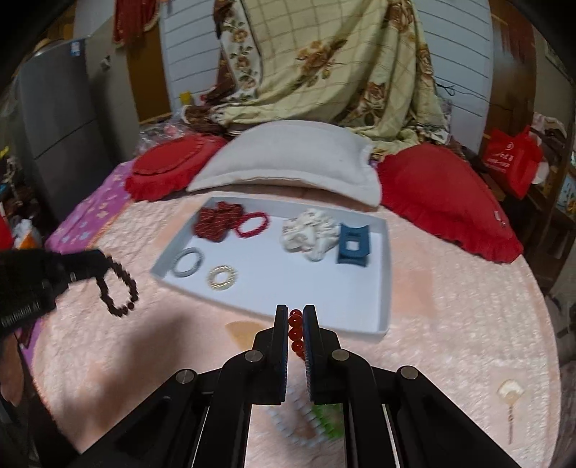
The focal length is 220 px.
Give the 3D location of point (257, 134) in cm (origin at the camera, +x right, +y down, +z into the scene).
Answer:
(-7.8, -28.8, 46.8)

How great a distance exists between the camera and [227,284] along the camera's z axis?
0.301m

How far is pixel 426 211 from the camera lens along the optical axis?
0.375 m

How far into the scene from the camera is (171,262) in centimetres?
33.2

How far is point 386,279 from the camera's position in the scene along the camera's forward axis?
28.0 cm

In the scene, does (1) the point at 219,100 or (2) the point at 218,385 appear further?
(1) the point at 219,100

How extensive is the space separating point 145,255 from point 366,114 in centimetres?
90.8

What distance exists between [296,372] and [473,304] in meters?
0.287

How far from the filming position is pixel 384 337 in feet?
0.789

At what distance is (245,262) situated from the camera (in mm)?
332

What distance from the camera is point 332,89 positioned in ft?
2.050

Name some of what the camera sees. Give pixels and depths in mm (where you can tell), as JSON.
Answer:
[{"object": "red cushion", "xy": [443, 198], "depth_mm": 355}, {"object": "bedspread", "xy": [450, 342], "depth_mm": 221}, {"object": "bright red bracelet", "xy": [295, 329]}, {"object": "white pillow", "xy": [288, 158], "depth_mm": 405}, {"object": "dark bead bracelet", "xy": [119, 288]}]

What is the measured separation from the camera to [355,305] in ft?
0.905

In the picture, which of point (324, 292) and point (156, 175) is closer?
point (324, 292)

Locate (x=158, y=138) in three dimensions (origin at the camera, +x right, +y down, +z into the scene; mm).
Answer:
(-601, -536, 781)

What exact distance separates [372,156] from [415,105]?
359 mm

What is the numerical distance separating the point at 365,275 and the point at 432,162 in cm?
34.4

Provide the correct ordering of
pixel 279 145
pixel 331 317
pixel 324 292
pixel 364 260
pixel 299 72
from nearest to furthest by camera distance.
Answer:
pixel 331 317 < pixel 324 292 < pixel 364 260 < pixel 279 145 < pixel 299 72
